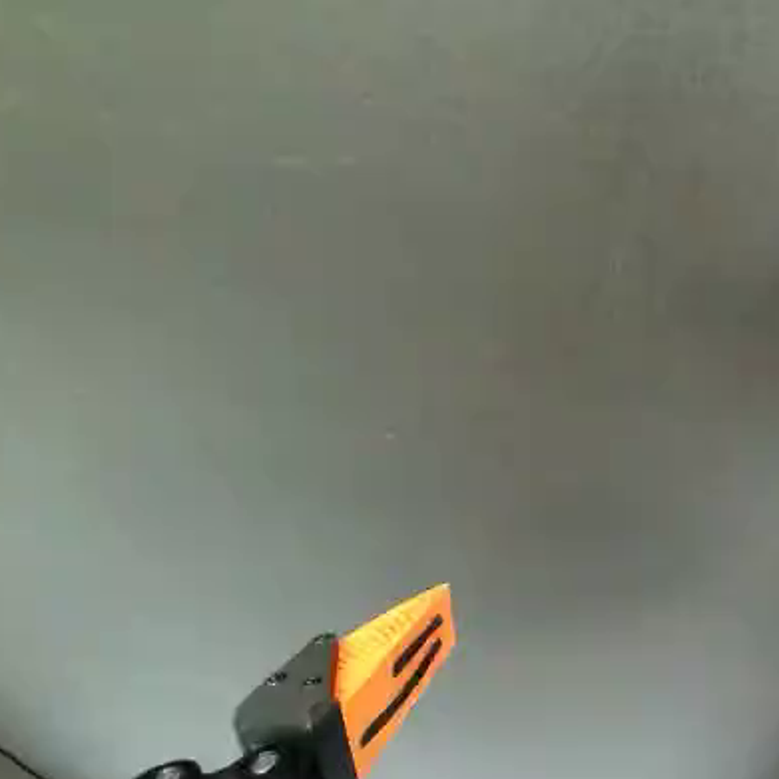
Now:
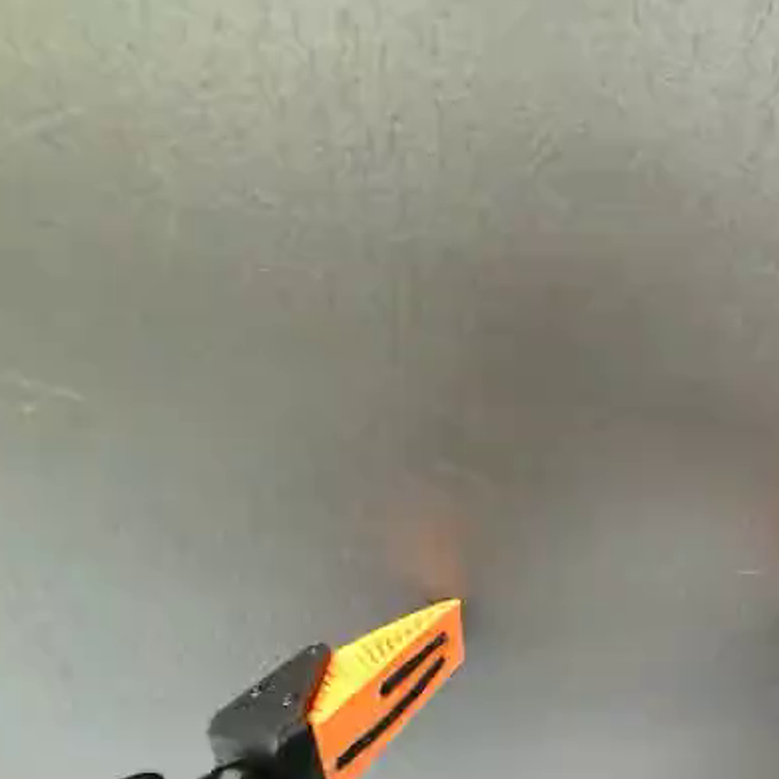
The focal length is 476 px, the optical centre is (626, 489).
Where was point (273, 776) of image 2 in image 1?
on the gripper
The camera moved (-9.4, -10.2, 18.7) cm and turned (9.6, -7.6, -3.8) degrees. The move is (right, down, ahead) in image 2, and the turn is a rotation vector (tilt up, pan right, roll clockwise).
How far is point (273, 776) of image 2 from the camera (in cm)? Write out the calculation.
In image 1: it moves with the camera, so can't triangulate
Depth by eye: about 10.2 cm
